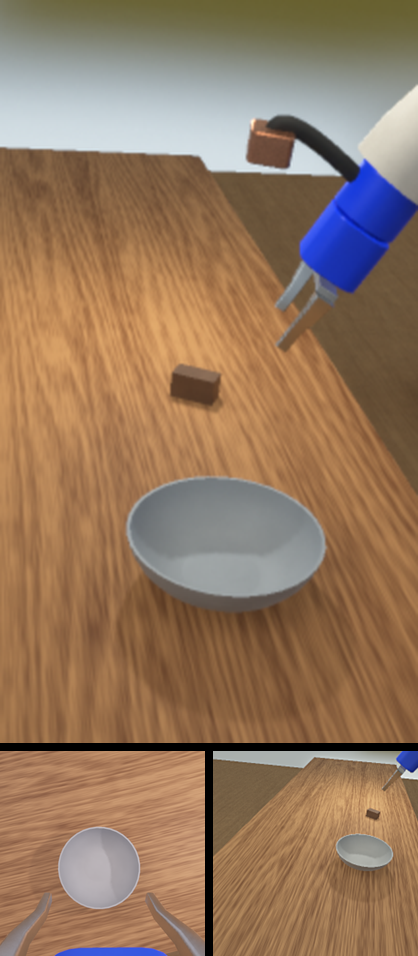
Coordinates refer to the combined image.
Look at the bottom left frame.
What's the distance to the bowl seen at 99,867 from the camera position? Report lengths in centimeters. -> In camera coordinates, the bowl seen at 99,867 has a depth of 38.0 centimeters.
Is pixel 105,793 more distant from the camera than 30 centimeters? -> yes
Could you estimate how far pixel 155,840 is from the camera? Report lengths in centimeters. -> The camera is separated from pixel 155,840 by 39.7 centimeters.
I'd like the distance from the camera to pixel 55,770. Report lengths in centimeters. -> Pixel 55,770 is at a depth of 39.5 centimeters.
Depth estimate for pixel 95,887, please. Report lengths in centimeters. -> Measured from the camera, pixel 95,887 is 37.4 centimeters away.
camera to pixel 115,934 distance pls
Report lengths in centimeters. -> The distance between the lens and pixel 115,934 is 37.4 centimeters.
